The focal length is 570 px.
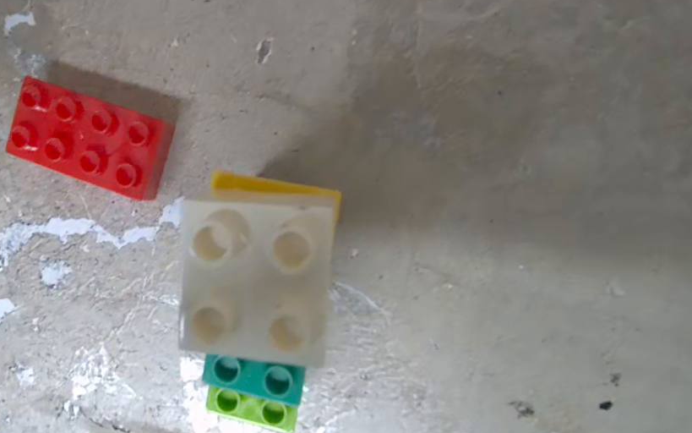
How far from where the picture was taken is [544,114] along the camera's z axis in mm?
241

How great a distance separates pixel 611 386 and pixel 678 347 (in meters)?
0.025

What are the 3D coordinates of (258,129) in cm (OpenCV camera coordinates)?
(-3.7, -3.3, 23.5)

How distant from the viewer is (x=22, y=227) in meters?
0.230

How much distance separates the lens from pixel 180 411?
0.777 ft

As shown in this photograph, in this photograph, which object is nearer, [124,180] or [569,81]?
[124,180]

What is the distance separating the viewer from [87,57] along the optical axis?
0.752ft

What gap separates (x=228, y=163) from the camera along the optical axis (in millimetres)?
234

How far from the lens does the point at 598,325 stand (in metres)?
0.245

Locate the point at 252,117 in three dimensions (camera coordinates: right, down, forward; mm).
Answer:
(-40, -38, 234)

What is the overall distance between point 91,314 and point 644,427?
21.5cm

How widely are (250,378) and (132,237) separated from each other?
3.49 inches

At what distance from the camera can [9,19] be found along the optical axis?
0.226 meters

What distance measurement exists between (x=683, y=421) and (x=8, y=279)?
268mm

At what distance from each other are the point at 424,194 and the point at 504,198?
2.8cm

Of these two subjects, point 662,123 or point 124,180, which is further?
point 662,123

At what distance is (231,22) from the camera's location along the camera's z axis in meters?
0.233

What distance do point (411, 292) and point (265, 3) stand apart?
12.2cm

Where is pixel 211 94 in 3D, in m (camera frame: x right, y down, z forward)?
(-0.057, -0.048, 0.233)

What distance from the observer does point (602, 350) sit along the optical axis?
24.5 cm
